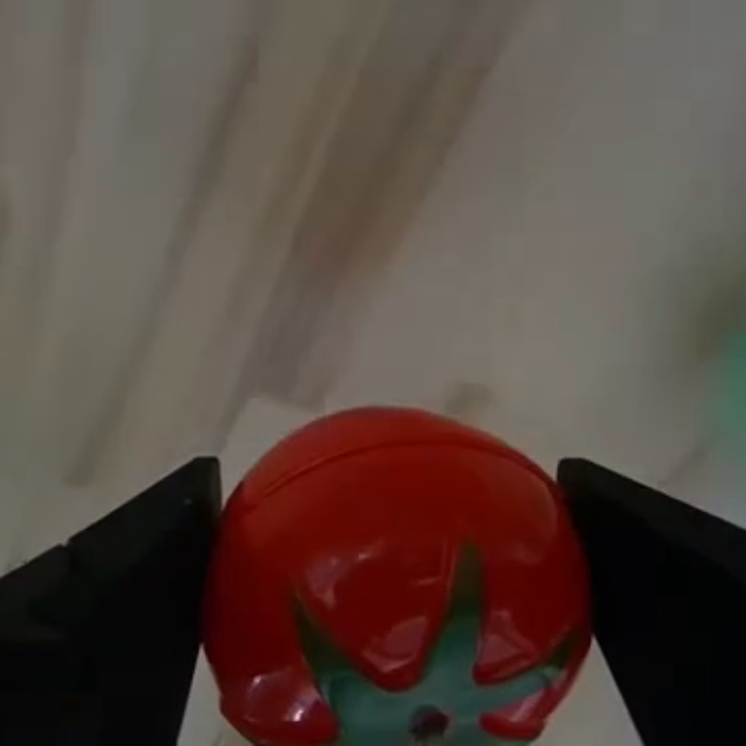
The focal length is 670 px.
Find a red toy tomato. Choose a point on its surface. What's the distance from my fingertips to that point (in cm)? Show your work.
Where the fingertips would meet: at (391, 496), depth ≈ 11.0 cm
Red toy tomato: at (400, 624), depth ≈ 7.5 cm
Forward = object depth − fingertip depth = 7.5 − 11.0 = -3.5 cm
Right of the fingertips ≈ -0.2 cm
Down from the fingertips ≈ 0.8 cm
Distance = √(forward² + right² + down²) = √((-3.5)² + (-0.2)² + 0.8²) = 3.6 cm
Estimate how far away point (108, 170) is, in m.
0.153
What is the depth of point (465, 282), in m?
0.173
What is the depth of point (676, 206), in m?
0.165
